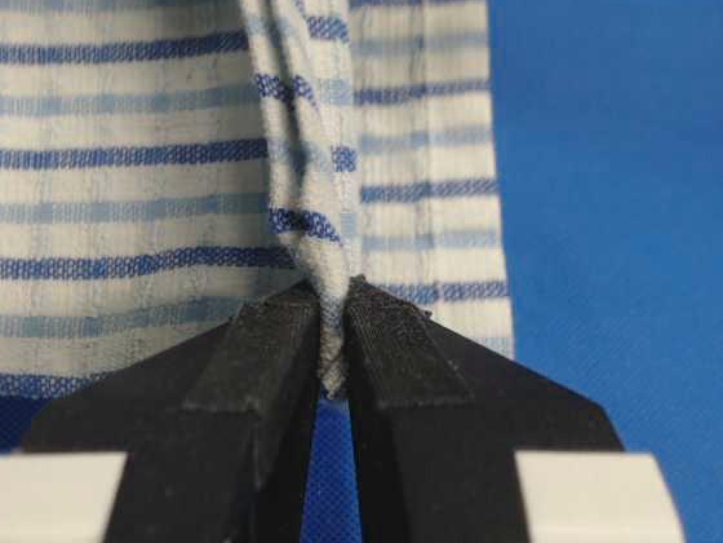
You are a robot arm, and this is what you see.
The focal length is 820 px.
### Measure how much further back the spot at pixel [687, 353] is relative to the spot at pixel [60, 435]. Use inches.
Close to 4.1 inches.

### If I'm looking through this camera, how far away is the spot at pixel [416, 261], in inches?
The spot at pixel [416, 261] sits about 6.8 inches away.

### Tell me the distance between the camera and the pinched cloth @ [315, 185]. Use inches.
Somewhere near 6.0 inches.

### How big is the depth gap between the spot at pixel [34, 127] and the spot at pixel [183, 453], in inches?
Close to 3.9 inches.

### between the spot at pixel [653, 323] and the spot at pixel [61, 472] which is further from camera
Looks like the spot at pixel [653, 323].

